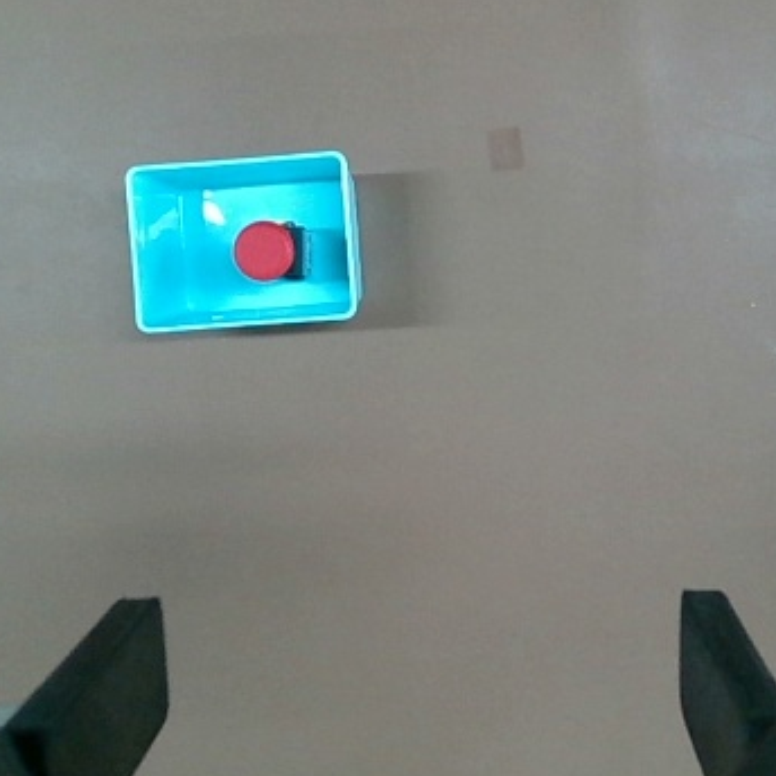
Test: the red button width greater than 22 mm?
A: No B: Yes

B

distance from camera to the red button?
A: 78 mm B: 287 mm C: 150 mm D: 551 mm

D

